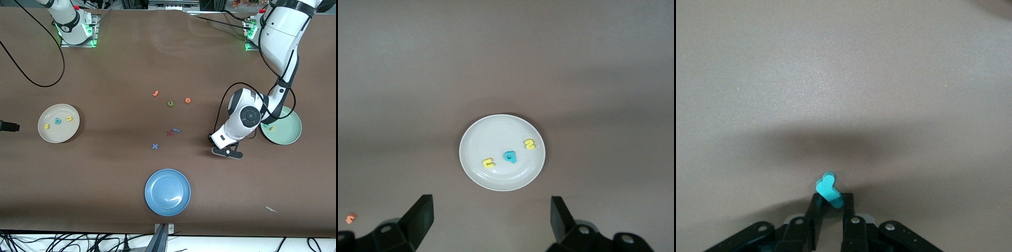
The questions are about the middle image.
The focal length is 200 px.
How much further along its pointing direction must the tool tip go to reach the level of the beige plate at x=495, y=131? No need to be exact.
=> 12 in along the approach axis.
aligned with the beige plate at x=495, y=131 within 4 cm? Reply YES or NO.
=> YES
